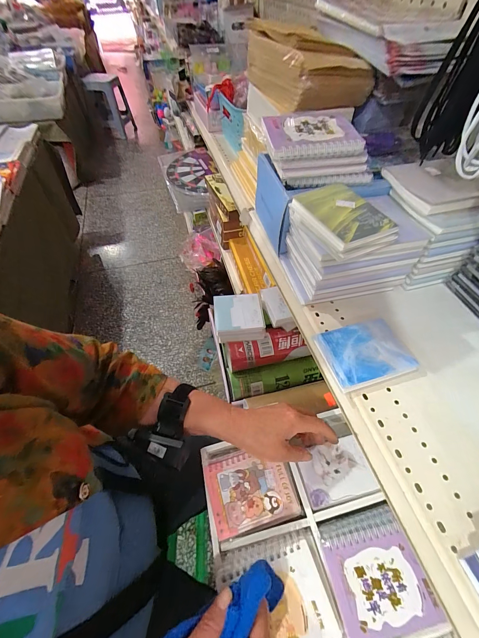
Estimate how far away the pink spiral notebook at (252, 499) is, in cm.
38.7
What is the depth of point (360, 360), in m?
0.330
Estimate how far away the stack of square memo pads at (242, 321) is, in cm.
50.3
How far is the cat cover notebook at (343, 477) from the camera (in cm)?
39.4
